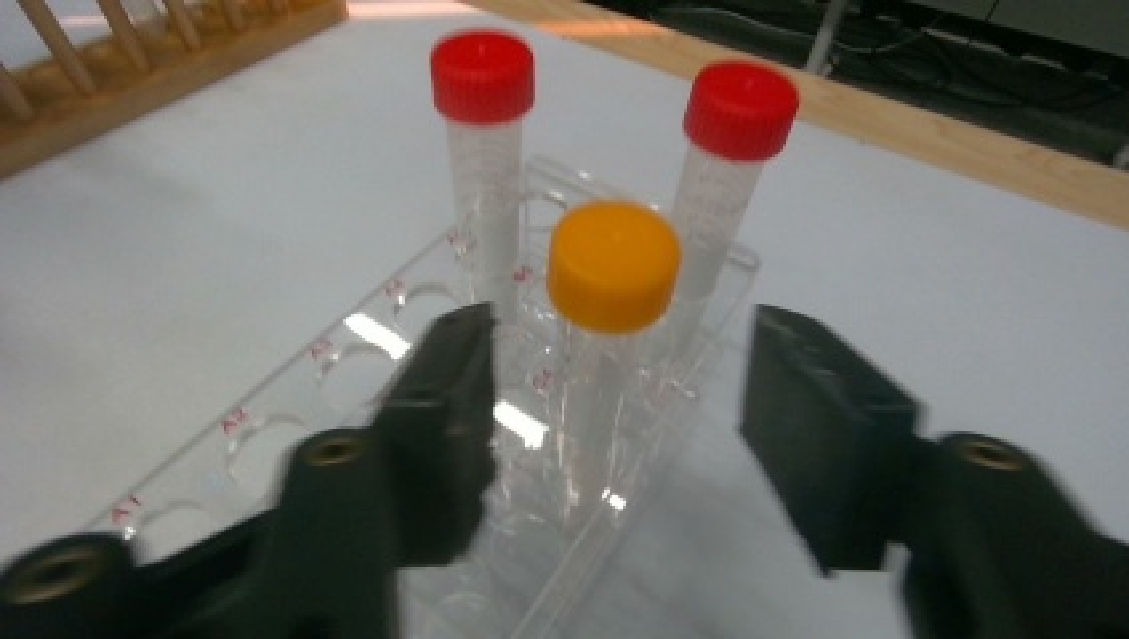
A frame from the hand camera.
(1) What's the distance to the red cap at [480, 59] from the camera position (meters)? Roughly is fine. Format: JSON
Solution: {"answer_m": 0.11}
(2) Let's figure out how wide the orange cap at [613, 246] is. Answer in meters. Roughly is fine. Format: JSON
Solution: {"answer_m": 0.02}
